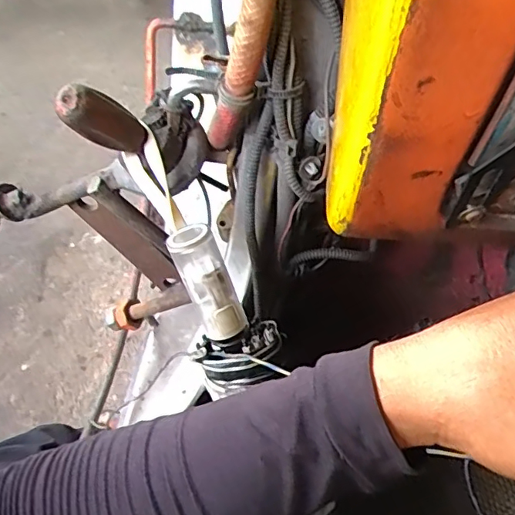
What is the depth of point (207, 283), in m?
0.36
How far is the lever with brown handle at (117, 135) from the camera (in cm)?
34.7
